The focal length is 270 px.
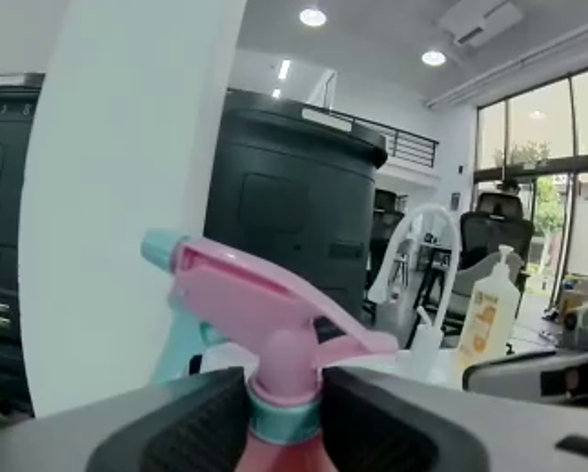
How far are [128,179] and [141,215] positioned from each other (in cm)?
4.3

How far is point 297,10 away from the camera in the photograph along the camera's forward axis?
4562mm

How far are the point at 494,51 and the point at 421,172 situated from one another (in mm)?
3215

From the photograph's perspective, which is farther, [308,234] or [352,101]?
[352,101]

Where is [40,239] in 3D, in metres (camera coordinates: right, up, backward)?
(-0.302, -0.003, -0.258)

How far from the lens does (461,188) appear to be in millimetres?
5921

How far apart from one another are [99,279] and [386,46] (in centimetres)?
695.6

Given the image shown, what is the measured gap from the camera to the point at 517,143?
190.00 inches

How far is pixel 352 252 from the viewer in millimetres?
737

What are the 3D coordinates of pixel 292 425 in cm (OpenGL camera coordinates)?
(0.0, -7.0, -9.0)

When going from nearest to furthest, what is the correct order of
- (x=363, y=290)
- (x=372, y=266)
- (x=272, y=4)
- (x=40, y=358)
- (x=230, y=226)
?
1. (x=40, y=358)
2. (x=230, y=226)
3. (x=363, y=290)
4. (x=372, y=266)
5. (x=272, y=4)

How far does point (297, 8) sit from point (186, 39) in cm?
600.1

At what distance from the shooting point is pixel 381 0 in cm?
412.6

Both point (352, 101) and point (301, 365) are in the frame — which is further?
point (352, 101)

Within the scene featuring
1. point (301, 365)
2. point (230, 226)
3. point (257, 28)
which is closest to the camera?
point (301, 365)

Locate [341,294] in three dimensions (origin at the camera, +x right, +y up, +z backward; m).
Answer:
(0.129, -0.158, -0.732)

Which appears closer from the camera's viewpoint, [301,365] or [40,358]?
[301,365]

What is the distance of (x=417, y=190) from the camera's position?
666.7 cm

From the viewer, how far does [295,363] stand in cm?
9.2

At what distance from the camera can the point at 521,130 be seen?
4732 mm

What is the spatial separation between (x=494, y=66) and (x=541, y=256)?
12.599ft

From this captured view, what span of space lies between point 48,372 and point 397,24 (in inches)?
262.96

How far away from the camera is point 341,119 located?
0.612 metres
